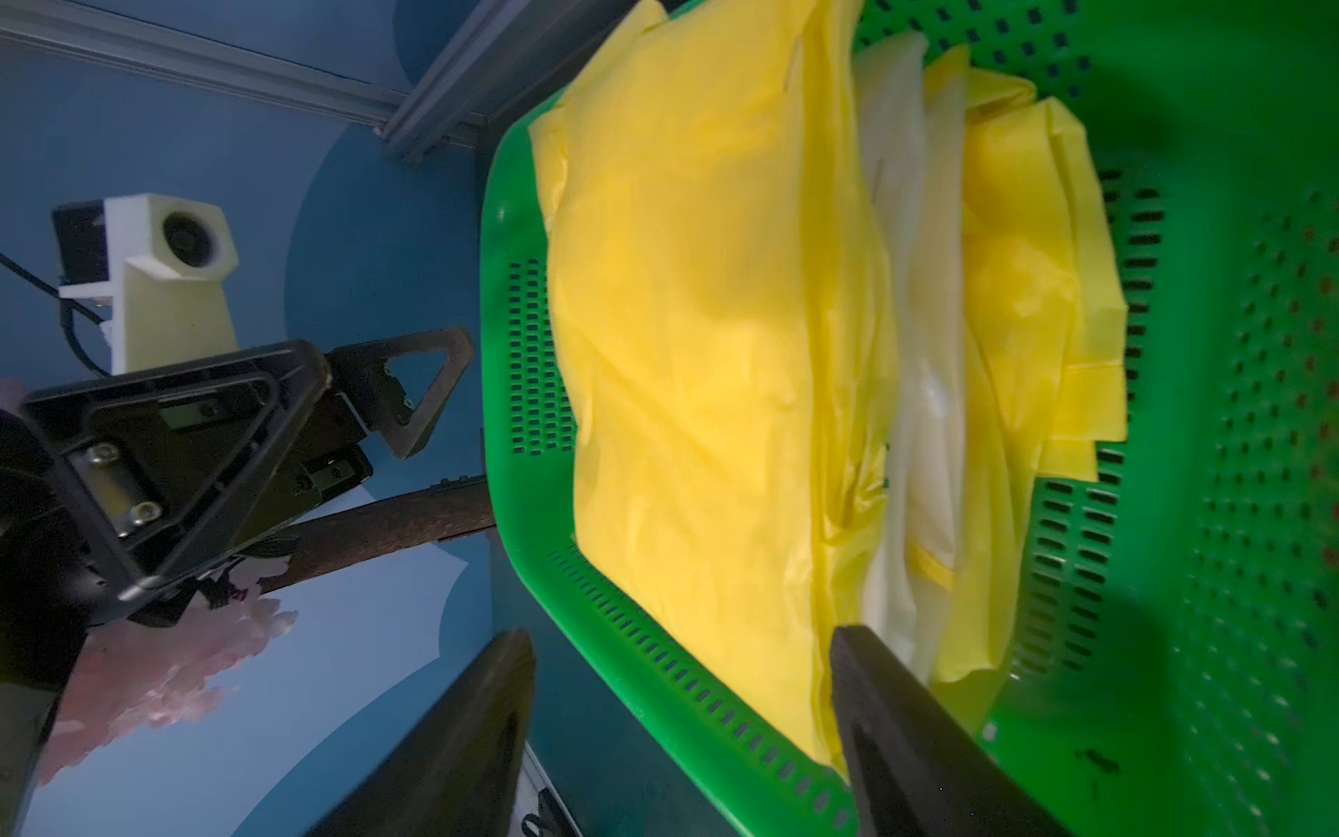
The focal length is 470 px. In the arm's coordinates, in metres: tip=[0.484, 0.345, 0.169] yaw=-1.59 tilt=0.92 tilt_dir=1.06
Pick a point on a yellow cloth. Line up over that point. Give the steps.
Yellow cloth: pixel (722, 283)
Spot straight below the gripper: (820, 590)
Error right in the image ≈ -0.030 m
Error up in the image ≈ 0.081 m
Image right, in the arm's axes = (cos(yaw), sin(yaw)) = (cos(-1.59), sin(-1.59)) = (-0.019, -1.000)
Image up, in the arm's axes = (-sin(yaw), cos(yaw)) = (1.000, -0.019)
Move = error right × image right + error up × image up = -0.030 × (-0.019, -1.000) + 0.081 × (1.000, -0.019) = (0.082, 0.028) m
Goal = tip + move = (0.484, 0.345) + (0.082, 0.028) = (0.566, 0.373) m
Length of the move = √(0.082² + 0.028²) = 0.087 m
Lined up already (within 0.02 m)? 0.087 ≥ 0.02, so no
